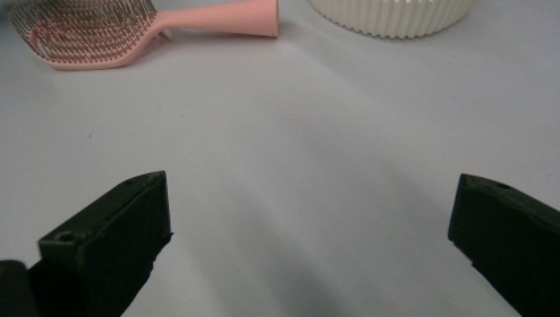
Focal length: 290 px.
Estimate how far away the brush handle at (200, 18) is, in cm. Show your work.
Real size ≈ 10.4 cm
Edges: (156, 18), (278, 18)
Apparent size = 278 − 156 = 122 px
Depth = focal length × real size / apparent size = 290 × 10.4 / 122 = 24.7 cm
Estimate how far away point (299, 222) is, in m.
0.153
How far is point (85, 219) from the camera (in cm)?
6.4
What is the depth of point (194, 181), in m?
0.174
